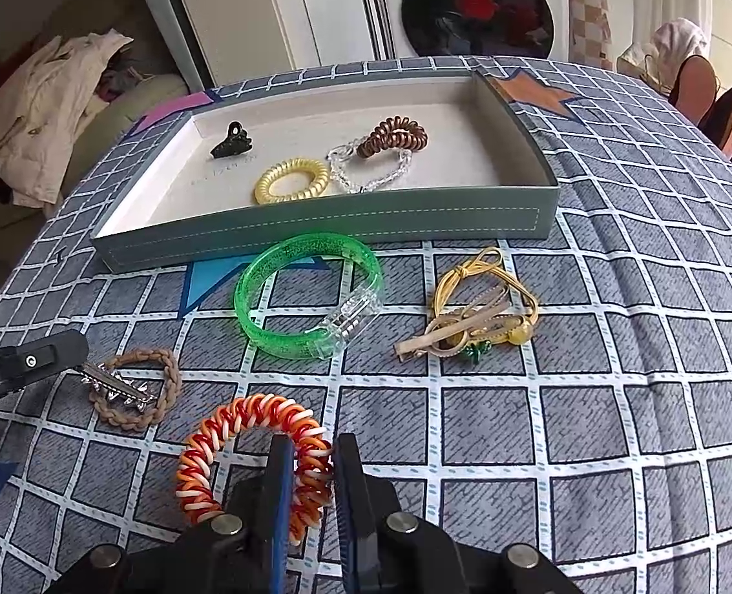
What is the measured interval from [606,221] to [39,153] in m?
1.214

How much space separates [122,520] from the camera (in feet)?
0.428

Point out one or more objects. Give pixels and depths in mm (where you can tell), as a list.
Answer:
- silver hair clip (121, 389): 166 mm
- green-walled tray (320, 223): 212 mm
- green bangle (243, 300)
- braided brown hair tie (169, 369)
- orange-and-white coil bracelet (216, 442)

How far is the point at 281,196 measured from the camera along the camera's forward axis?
0.251 metres

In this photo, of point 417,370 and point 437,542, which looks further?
point 417,370

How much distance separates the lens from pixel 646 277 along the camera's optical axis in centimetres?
18.6

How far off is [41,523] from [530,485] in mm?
231

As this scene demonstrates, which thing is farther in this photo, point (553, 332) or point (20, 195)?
point (20, 195)

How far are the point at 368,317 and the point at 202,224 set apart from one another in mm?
109

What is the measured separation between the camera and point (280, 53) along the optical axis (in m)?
0.964

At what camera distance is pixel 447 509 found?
0.127 meters

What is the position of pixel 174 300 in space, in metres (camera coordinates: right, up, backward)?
(-0.113, 0.000, -0.217)

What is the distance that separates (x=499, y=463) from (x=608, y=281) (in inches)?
4.76

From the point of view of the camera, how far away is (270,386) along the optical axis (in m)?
0.170

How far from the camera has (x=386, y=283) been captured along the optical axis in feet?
0.670

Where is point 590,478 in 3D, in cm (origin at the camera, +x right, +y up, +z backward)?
(9.0, -6.6, -12.5)

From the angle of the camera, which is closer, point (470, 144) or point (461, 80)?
point (470, 144)

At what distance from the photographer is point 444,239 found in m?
0.220
